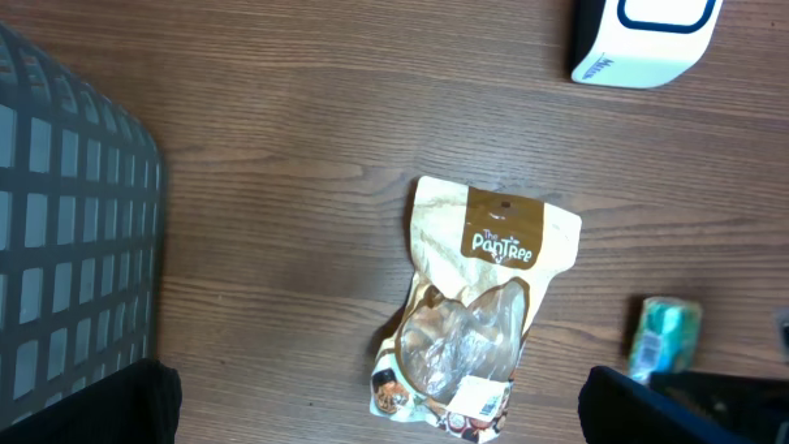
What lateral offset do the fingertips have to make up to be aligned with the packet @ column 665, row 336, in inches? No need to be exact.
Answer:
10in right.
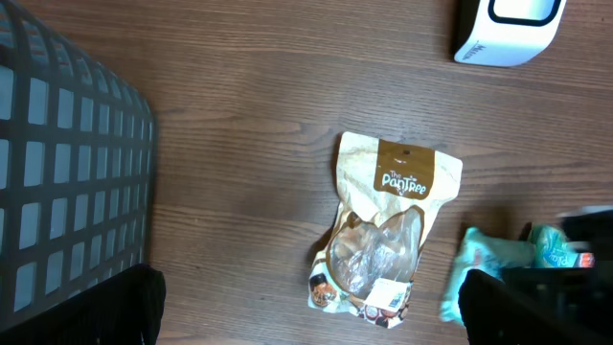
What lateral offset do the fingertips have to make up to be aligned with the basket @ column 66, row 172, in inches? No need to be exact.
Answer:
6in left.
